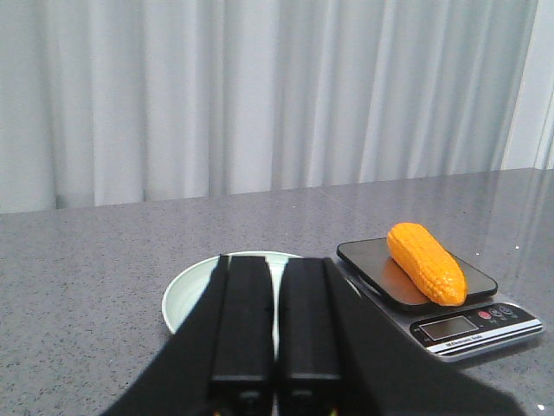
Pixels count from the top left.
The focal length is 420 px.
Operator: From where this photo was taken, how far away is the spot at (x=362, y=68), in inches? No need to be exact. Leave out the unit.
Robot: 33
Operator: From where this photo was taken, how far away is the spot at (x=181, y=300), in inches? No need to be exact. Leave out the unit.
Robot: 17
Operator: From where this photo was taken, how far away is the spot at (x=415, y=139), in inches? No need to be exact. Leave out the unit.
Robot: 38
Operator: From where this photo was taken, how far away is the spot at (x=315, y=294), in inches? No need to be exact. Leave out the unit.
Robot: 4
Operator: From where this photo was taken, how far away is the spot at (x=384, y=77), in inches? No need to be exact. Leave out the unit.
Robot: 34
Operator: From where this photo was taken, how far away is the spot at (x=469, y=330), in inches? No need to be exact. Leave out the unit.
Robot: 16
